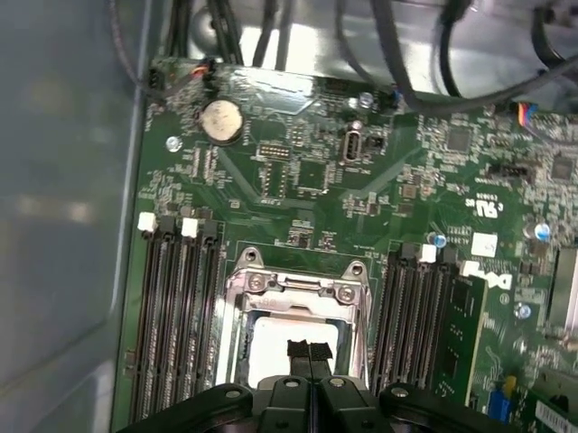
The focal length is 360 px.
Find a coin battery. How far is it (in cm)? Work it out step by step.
Pixel: (220, 121)
Edges: (206, 105), (238, 137)
Size in pixels = sqrt((238 - 206)^2 + (137 - 105)^2) = 45 px
True size: about 2.3 cm
Distance from the camera = focal length * true size / size in pixels = 360 * 2.3 / 45 = 18.4 cm
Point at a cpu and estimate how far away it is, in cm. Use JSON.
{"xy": [272, 347], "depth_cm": 17.9}
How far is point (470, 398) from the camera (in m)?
0.189
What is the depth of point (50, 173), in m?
0.118
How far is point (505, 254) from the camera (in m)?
0.191
